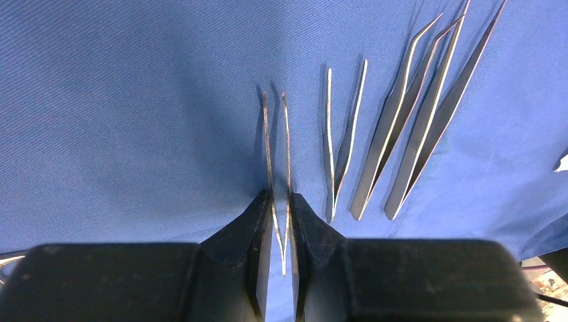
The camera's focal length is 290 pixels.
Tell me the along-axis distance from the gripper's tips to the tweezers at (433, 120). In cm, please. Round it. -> ~3 cm
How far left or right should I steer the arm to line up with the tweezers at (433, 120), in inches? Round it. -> right: 3 in
